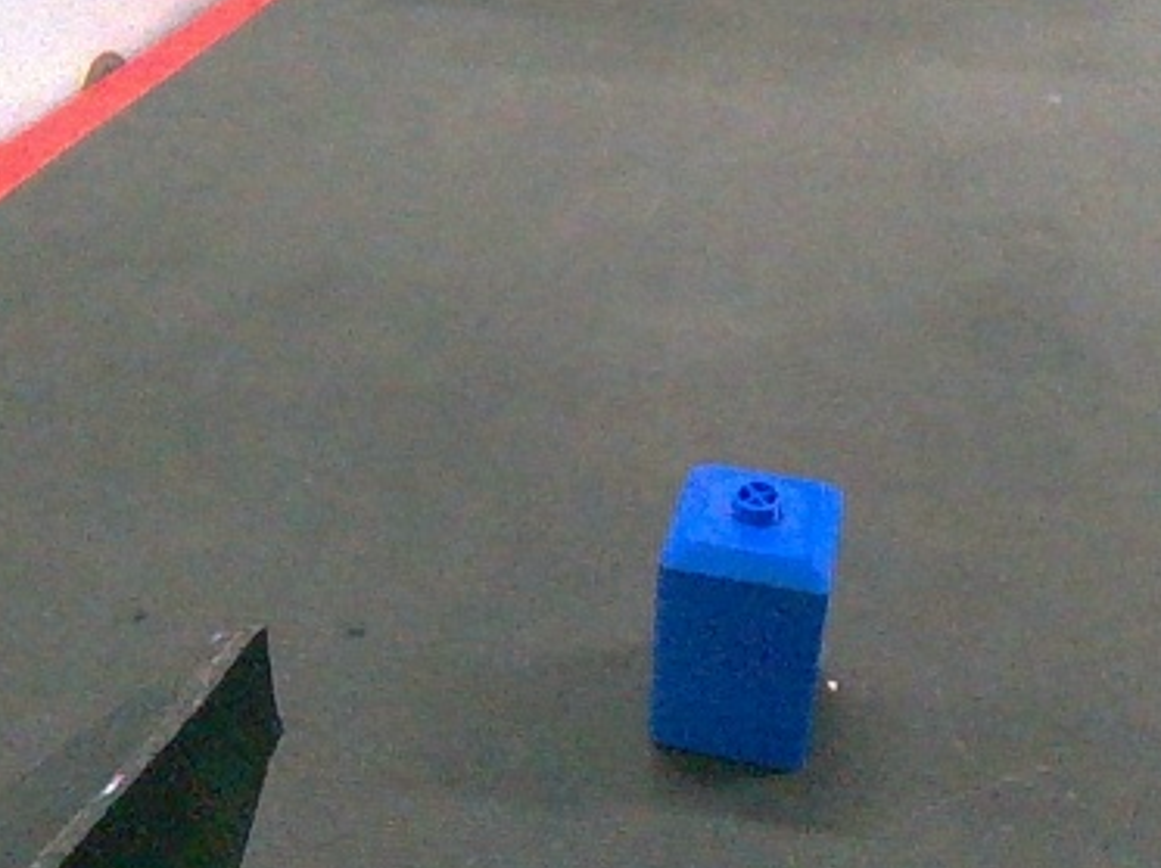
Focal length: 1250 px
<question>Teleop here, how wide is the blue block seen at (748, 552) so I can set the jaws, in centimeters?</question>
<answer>about 4.5 centimeters</answer>
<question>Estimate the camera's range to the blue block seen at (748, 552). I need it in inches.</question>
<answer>about 12.9 inches</answer>
